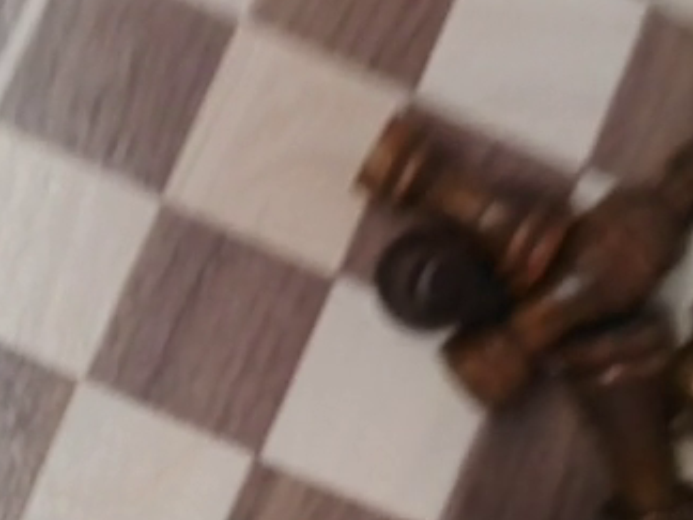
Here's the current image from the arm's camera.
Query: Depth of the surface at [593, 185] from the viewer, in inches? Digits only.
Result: 6.8
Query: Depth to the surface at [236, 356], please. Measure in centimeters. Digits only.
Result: 17.0
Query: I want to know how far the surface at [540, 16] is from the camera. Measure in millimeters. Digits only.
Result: 171
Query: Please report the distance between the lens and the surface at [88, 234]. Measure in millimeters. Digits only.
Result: 168
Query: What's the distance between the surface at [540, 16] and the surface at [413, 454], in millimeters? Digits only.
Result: 73
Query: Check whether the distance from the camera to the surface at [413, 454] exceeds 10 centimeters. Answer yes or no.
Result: yes
